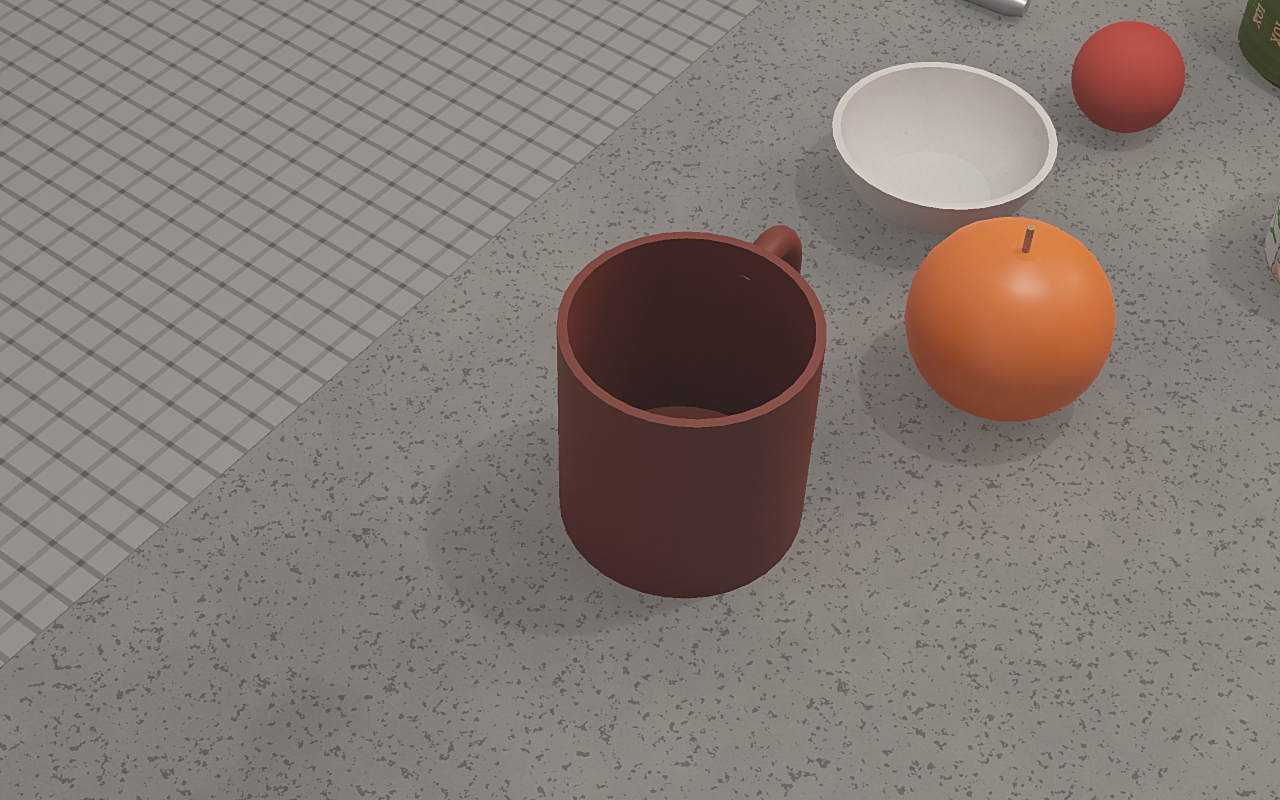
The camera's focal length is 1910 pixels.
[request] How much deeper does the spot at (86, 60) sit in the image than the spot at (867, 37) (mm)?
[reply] ~1056 millimeters
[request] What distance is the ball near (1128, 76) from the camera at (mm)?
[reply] ~718 millimeters
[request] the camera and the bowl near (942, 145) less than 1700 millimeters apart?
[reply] yes
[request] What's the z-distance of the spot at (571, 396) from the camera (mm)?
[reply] ~557 millimeters
